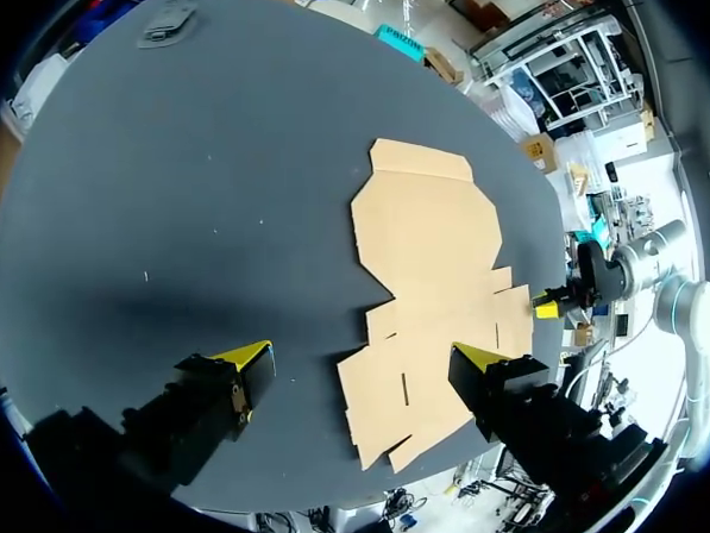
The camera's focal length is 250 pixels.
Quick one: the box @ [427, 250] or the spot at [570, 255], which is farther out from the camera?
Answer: spot at [570, 255]
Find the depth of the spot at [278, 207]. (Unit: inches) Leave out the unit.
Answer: 8.3
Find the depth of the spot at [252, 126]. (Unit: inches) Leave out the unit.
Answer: 7.9
